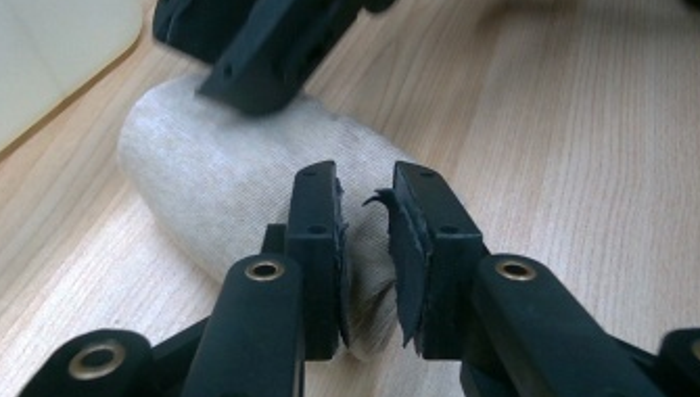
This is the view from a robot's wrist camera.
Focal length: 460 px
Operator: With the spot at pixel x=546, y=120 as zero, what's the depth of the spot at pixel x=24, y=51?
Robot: -1.1 in.
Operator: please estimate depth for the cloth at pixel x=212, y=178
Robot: 3.8 in.
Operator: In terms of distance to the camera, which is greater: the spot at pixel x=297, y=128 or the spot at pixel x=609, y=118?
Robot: The spot at pixel x=609, y=118.
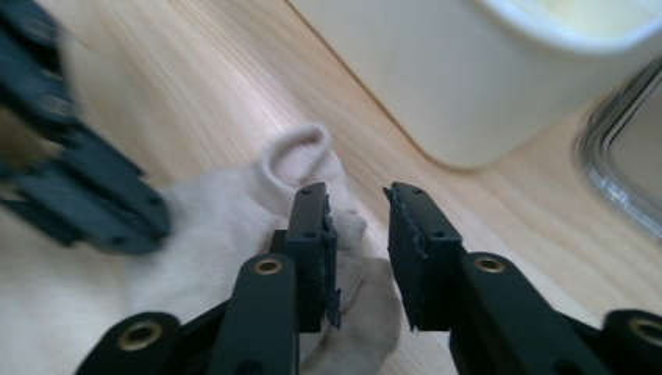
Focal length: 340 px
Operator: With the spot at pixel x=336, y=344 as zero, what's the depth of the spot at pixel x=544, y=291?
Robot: 1.6 in.
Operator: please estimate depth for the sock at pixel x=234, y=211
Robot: 4.2 in.
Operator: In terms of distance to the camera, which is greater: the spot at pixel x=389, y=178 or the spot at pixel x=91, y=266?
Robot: The spot at pixel x=389, y=178.
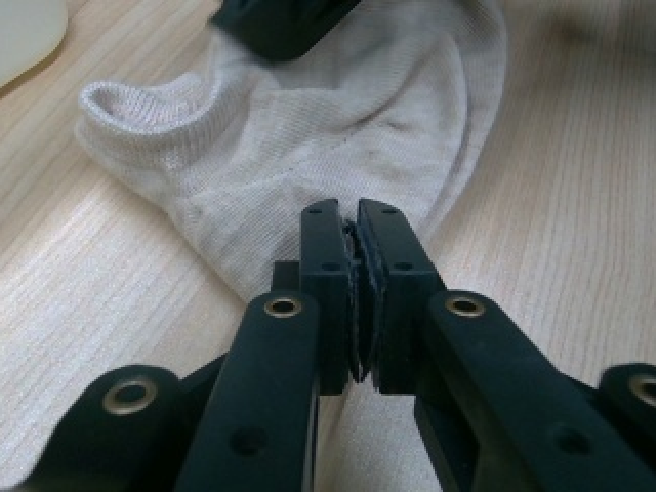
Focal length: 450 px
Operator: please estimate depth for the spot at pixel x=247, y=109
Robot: 4.2 in.
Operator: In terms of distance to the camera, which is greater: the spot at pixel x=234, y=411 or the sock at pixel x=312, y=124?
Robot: The sock at pixel x=312, y=124.
